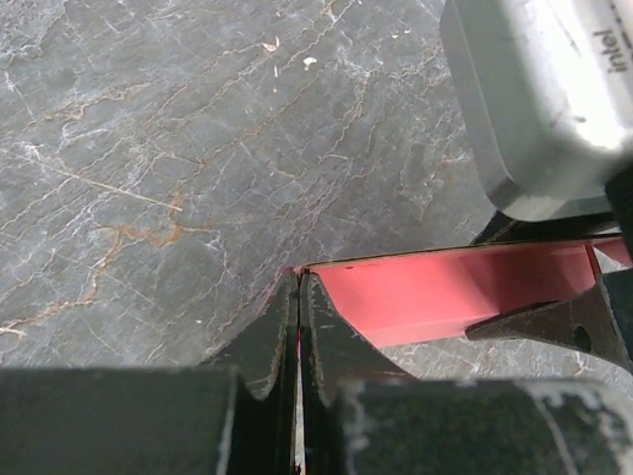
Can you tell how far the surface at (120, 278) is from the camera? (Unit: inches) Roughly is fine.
Roughly 9in.

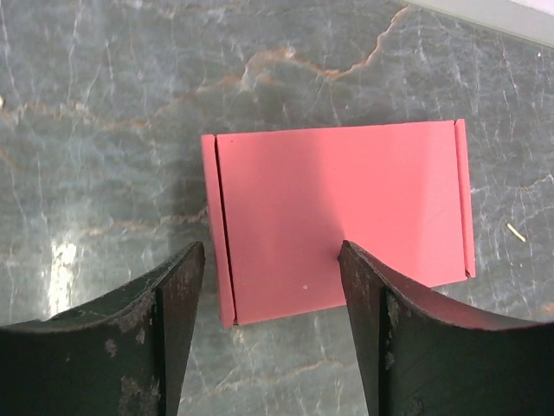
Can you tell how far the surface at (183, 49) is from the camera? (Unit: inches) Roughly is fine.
Roughly 6in.

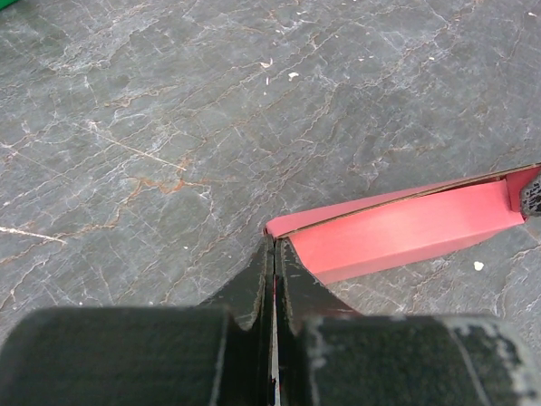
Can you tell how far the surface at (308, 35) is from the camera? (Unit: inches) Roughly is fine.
Roughly 12in.

